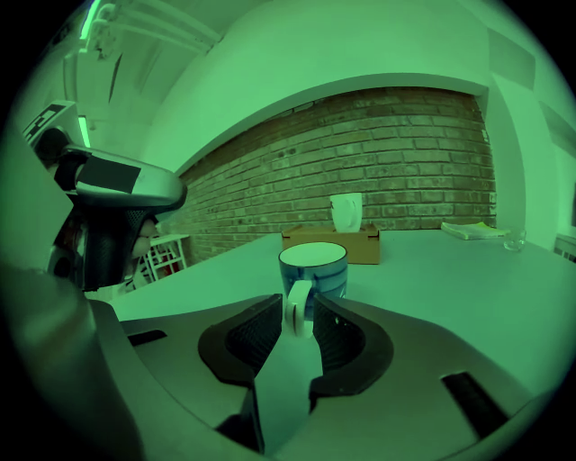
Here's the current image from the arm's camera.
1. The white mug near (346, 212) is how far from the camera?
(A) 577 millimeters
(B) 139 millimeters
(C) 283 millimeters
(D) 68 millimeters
(C)
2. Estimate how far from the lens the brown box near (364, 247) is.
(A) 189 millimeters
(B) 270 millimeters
(B)
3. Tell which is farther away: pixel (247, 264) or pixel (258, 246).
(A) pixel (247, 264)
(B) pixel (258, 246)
(B)
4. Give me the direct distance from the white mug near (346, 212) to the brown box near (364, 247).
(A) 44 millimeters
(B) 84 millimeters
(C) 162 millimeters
(B)
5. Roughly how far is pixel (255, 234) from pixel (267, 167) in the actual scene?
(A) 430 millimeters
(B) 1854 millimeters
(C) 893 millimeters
(A)
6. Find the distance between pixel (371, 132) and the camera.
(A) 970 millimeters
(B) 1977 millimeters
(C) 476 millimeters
(C)
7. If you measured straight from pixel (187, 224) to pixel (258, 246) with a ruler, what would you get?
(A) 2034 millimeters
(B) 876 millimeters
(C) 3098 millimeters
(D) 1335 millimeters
(D)
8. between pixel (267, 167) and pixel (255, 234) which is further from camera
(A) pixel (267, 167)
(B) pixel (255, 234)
(B)
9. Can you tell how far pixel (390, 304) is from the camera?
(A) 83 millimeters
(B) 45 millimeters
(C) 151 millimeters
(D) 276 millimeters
(C)
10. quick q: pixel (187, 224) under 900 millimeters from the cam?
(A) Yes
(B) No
(B)
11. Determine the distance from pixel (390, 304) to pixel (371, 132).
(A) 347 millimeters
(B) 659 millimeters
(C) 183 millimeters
(B)
